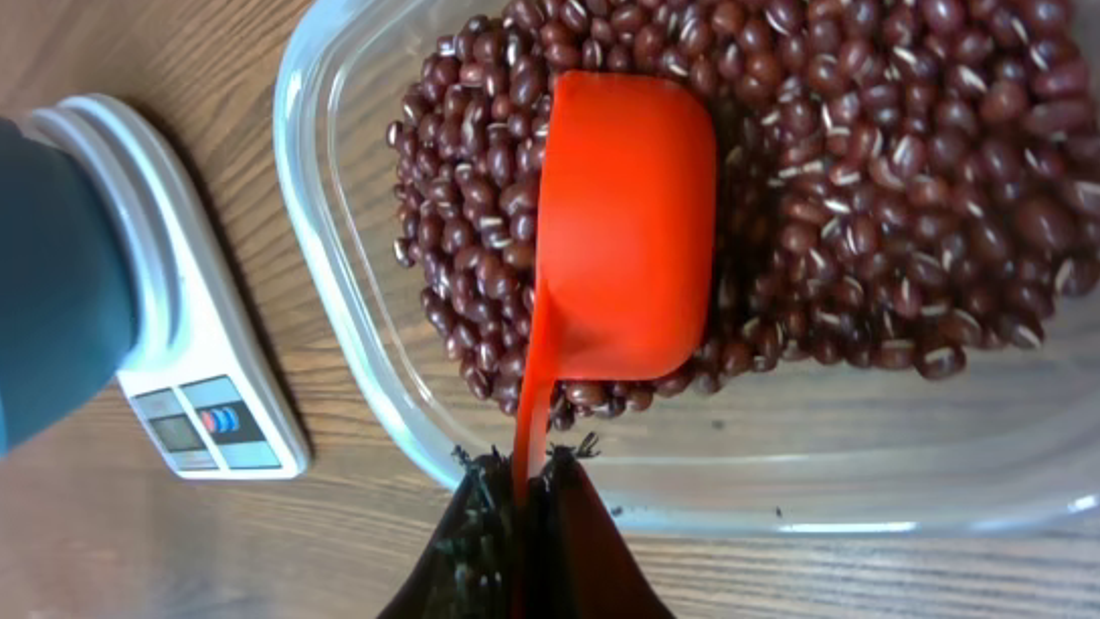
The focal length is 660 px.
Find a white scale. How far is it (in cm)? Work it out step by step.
Pixel: (197, 379)
Edge pixels: (73, 97), (241, 478)
Apparent size = sqrt((241 - 73)^2 + (478 - 97)^2) = 416 px
Real size: about 21.3 cm
Distance = focal length * real size / apparent size = 660 * 21.3 / 416 = 33.8 cm
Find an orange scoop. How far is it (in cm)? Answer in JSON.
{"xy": [627, 172], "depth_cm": 10.7}
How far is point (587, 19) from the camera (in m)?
0.132
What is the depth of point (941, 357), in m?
0.109
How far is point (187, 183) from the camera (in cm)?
31.2
